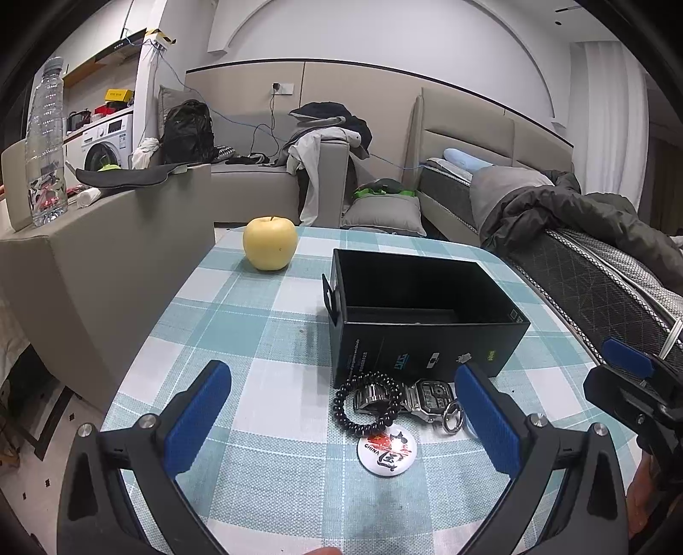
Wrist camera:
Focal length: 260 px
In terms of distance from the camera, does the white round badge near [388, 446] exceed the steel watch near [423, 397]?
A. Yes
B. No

B. No

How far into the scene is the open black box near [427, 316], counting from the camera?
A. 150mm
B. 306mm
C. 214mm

B. 306mm

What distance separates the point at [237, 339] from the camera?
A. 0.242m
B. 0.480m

A. 0.242m

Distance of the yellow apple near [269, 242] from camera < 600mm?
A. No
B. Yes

B. Yes

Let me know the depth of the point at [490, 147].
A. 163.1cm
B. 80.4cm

A. 163.1cm

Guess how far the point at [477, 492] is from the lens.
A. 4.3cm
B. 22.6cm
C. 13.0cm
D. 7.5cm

C. 13.0cm

